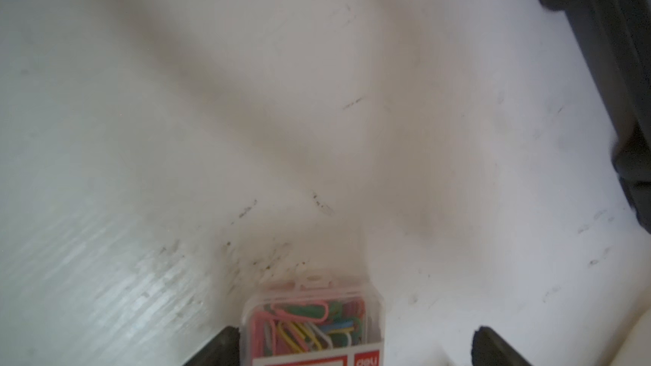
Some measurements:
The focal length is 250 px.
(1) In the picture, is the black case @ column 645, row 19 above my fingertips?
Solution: yes
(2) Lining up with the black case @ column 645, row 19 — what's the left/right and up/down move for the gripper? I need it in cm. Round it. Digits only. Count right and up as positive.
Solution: +13, +10
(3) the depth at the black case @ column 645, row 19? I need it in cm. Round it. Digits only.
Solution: 11
